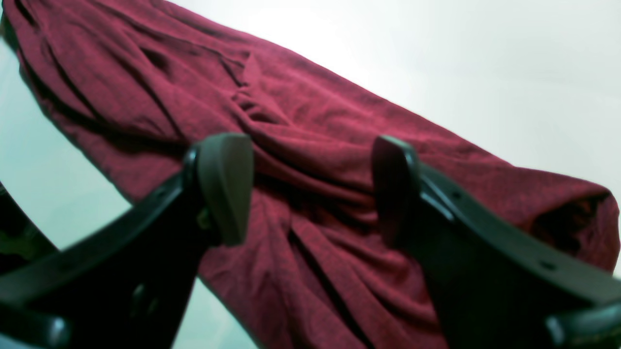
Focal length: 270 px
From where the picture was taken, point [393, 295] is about 163 mm away.
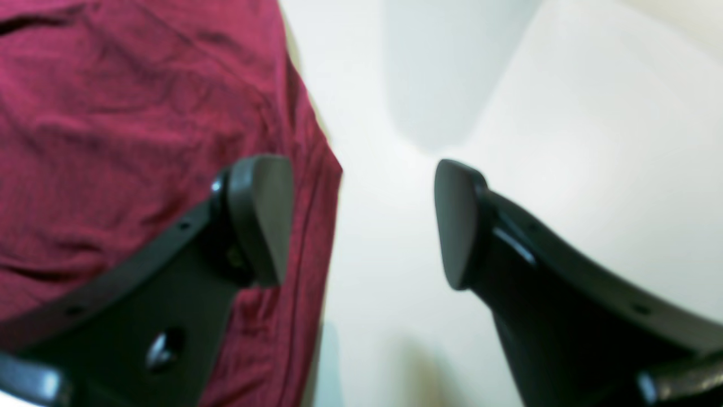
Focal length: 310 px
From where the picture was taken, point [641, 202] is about 237 mm away.
